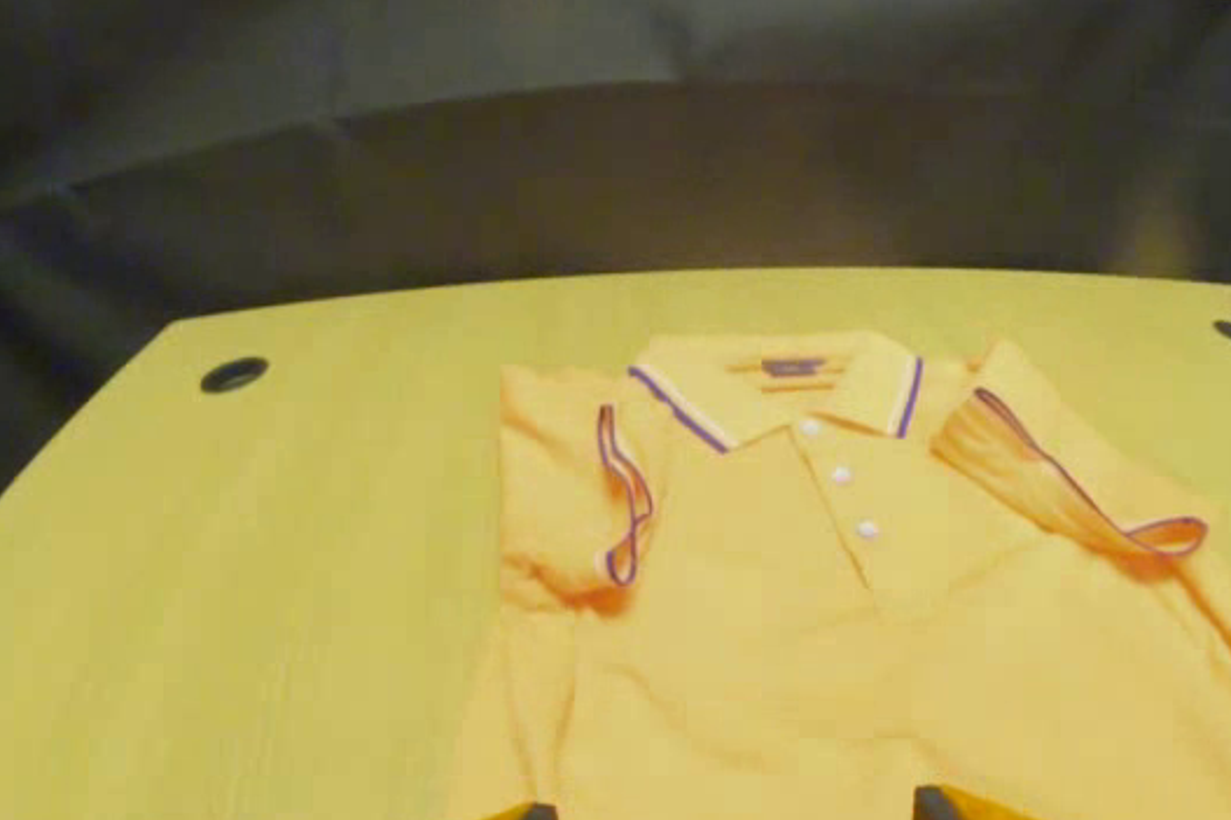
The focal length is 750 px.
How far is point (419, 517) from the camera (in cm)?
35.1
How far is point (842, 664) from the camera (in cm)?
27.2
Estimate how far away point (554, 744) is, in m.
0.234
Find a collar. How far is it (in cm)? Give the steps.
Position in the image: (708, 372)
Endpoints: (655, 394), (919, 387)
Apparent span = sqrt((919 - 655)^2 + (394 - 387)^2) = 264 px
Real span: about 16.2 cm
Distance = focal length * real span / apparent span = 750 * 16.2 / 264 = 46.0 cm
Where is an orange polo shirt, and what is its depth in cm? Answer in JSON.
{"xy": [865, 594], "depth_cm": 30.3}
